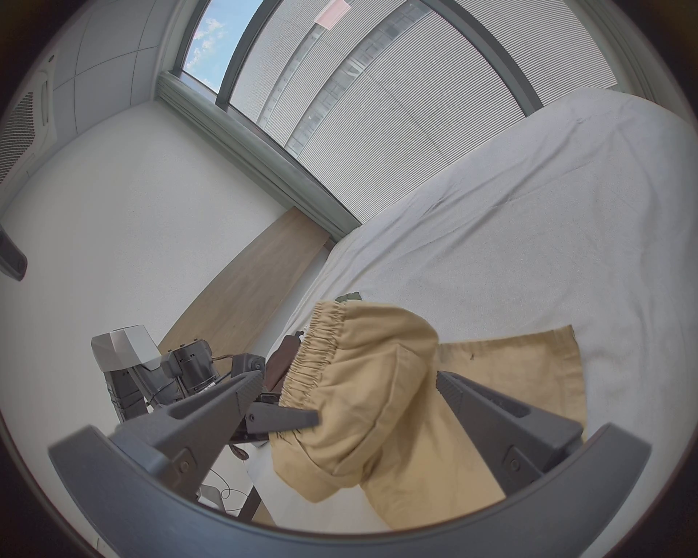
Input: Determine whether the point at [311, 247] or the point at [456, 134] is closer to the camera.
A) the point at [311, 247] B) the point at [456, 134]
Output: B)
Input: Could you estimate how much farther the point at [382, 208] is from the camera than the point at [297, 323]?
A) 24.7 in B) 6.8 in C) 10.5 in D) 16.1 in
Output: D)
Input: Report the depth value at the point at [297, 249].
A) 99.4 in B) 51.3 in
Output: B)
Input: What's the depth to the point at [462, 317]?
A) 11.0 in B) 6.9 in C) 17.5 in
Output: A)
Input: Determine whether the point at [256, 322] is positioned at a distance of less than 87 in from the camera.
A) Yes B) No
Output: A)
Input: distance the point at [456, 134] and the point at [256, 322]
A) 60.7 in B) 23.6 in C) 97.4 in D) 37.9 in
Output: A)
